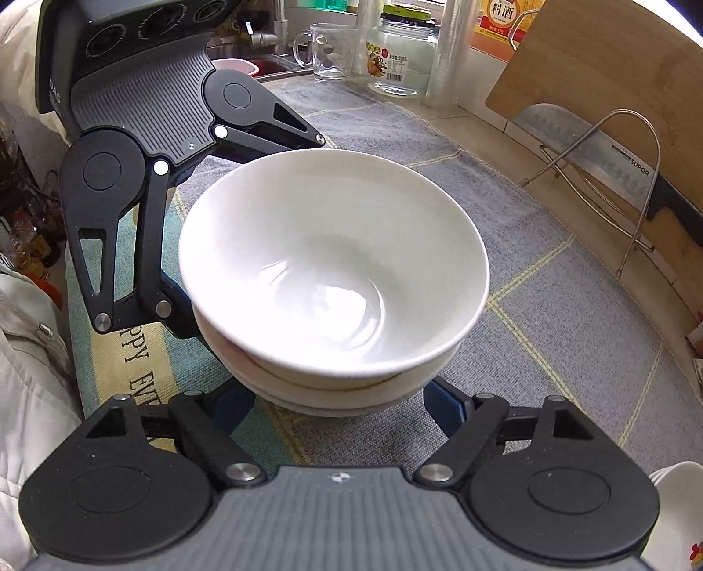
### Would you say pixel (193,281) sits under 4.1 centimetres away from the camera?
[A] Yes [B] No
B

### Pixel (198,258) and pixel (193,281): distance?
13 millimetres.

